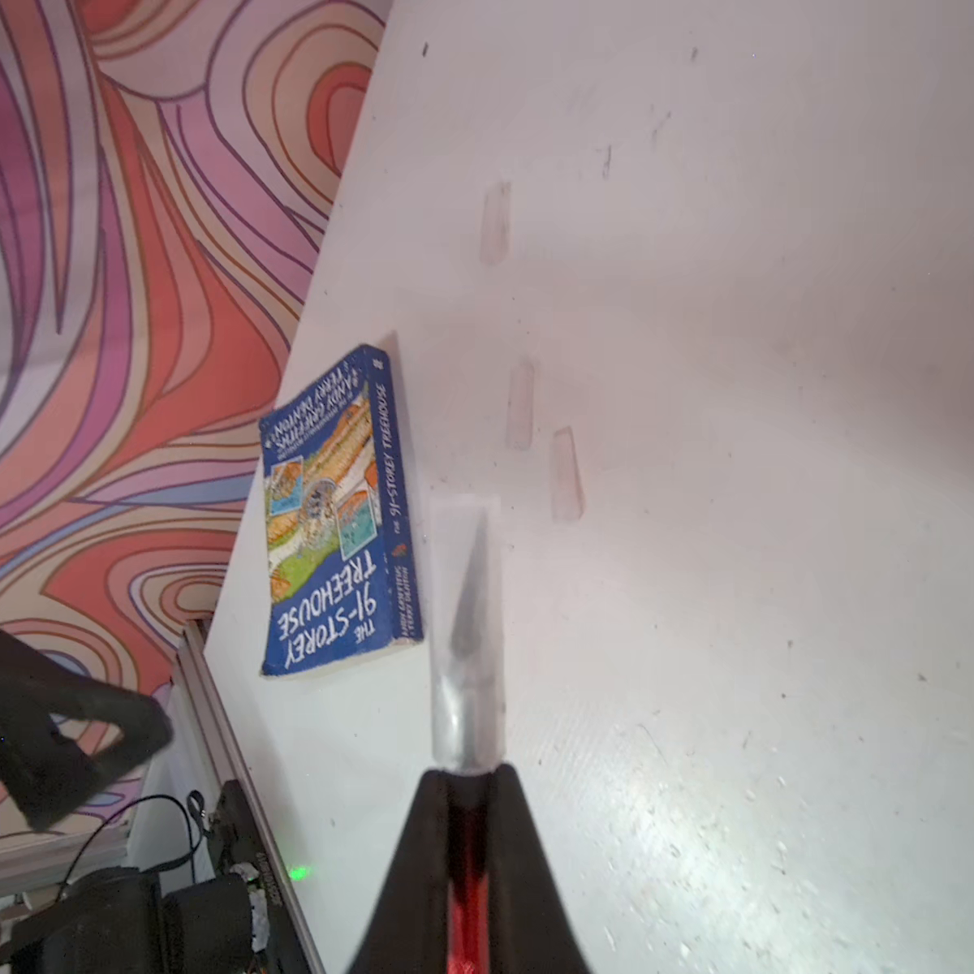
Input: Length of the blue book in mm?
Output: Based on the photo, the length of the blue book is estimated at 193 millimetres.
